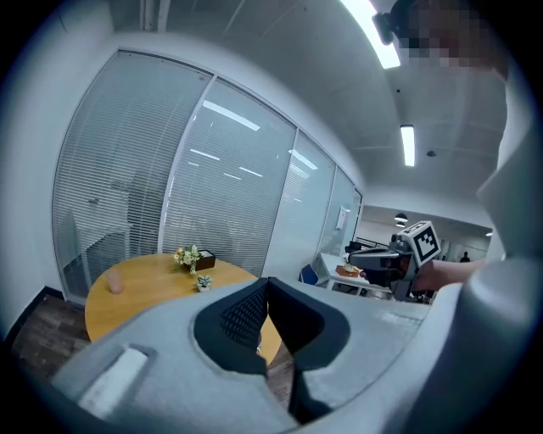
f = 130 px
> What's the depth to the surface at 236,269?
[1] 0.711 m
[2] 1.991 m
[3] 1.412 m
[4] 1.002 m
4
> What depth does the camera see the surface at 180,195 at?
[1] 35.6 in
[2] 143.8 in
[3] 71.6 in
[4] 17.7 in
1
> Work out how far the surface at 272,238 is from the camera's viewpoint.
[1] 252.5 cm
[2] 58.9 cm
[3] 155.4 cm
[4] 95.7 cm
3
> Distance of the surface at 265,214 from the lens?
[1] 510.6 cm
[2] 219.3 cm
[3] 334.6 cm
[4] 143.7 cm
4
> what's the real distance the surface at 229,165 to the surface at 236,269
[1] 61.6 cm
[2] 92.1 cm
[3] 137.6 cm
2
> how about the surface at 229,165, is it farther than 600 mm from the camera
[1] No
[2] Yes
2
